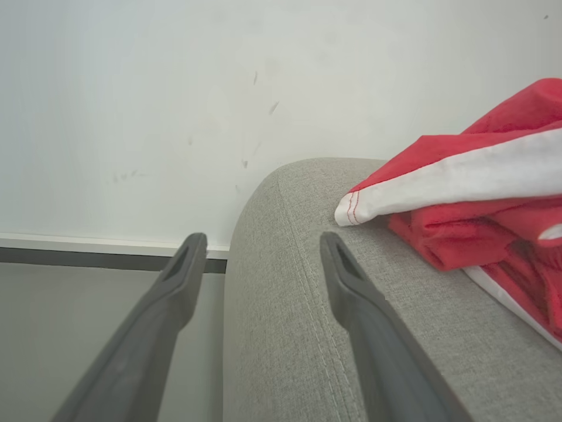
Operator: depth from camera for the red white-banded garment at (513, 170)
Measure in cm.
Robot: Estimated at 13.3 cm.
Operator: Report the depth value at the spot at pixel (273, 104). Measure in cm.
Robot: 43.0 cm from the camera.
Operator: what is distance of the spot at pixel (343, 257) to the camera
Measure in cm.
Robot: Around 9.3 cm.
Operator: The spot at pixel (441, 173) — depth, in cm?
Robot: Maybe 15.7 cm.
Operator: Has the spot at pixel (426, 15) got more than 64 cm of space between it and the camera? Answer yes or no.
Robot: no
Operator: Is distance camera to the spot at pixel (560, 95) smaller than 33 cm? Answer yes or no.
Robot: yes
